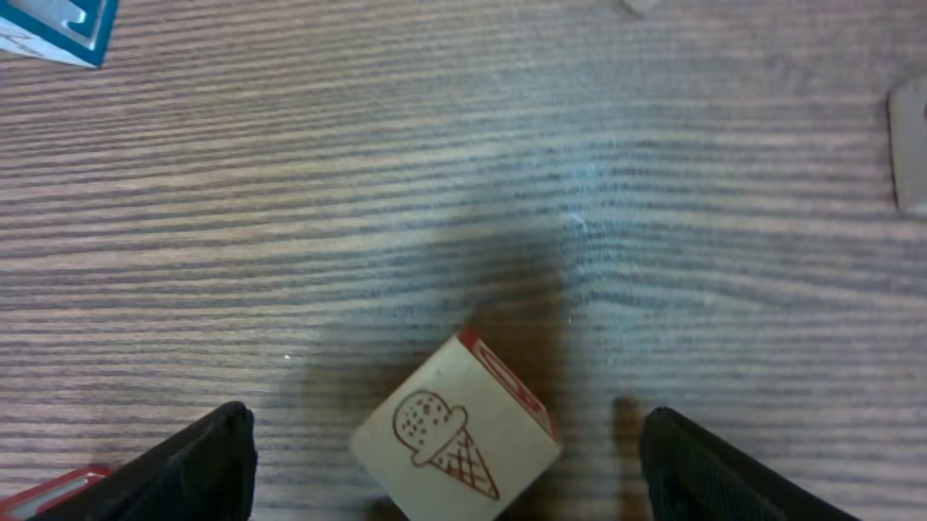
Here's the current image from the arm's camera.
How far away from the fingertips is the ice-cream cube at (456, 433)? 1cm
